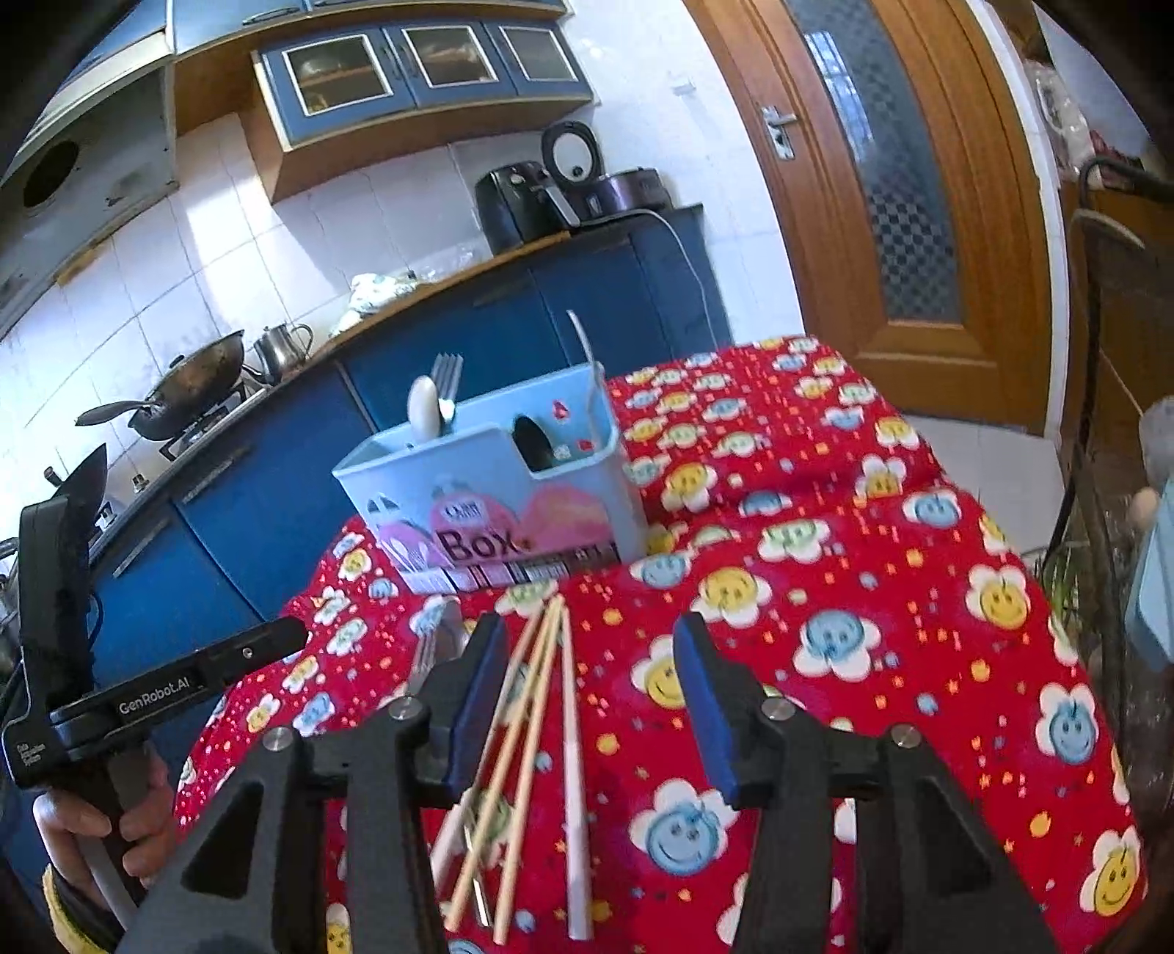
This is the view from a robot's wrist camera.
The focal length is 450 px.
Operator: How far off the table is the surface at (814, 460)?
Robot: 0 centimeters
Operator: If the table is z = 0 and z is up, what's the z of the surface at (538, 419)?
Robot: 8 centimeters
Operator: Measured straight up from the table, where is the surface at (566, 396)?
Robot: 9 centimeters
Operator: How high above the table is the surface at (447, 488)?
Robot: 8 centimeters
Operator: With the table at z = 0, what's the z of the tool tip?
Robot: 7 centimeters
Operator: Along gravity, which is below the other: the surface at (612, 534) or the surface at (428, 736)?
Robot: the surface at (612, 534)
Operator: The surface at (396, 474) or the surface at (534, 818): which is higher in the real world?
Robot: the surface at (396, 474)
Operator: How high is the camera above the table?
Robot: 17 centimeters
